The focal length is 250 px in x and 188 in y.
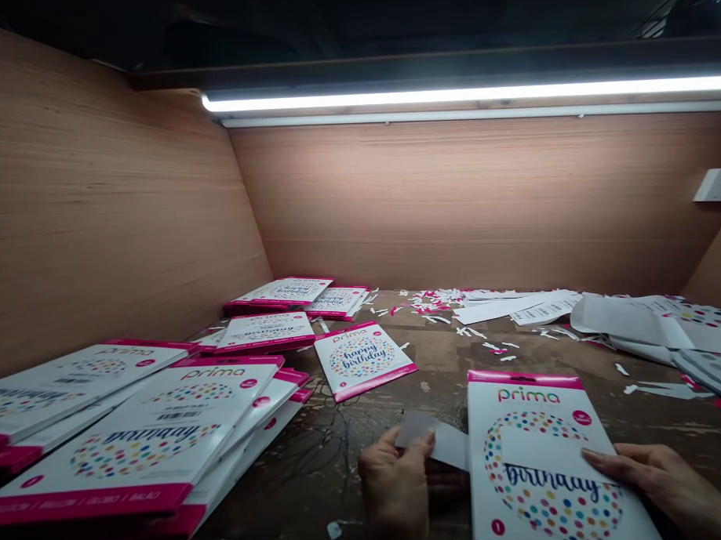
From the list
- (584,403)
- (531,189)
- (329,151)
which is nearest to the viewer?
(584,403)

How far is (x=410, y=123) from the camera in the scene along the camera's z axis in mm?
522

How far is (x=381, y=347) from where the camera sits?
48.3 cm

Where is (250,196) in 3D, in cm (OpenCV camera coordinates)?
(-27.9, -25.9, 72.6)

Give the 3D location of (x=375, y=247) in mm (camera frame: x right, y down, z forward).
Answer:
(47, -84, 717)

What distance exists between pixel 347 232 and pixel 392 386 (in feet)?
1.66

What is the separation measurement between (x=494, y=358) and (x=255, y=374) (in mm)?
374

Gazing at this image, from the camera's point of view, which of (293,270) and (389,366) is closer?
(389,366)

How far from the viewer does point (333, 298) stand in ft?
2.31

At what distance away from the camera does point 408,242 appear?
676 mm

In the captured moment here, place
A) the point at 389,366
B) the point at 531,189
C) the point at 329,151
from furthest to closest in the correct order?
the point at 329,151, the point at 531,189, the point at 389,366

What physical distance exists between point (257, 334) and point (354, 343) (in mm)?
171

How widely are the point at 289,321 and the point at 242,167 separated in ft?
1.70

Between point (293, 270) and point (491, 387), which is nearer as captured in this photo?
point (491, 387)

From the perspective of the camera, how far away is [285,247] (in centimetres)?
79.0

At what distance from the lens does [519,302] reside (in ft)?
1.89

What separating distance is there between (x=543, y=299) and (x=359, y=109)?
72.2cm

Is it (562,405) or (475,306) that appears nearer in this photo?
(562,405)

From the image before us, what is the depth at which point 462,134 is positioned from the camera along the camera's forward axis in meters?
0.50

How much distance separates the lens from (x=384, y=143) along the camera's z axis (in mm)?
560

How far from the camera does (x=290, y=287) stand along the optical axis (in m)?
0.72

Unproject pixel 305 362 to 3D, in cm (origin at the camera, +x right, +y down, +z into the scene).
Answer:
(-9.3, 22.2, 48.4)

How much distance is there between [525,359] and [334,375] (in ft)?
1.09
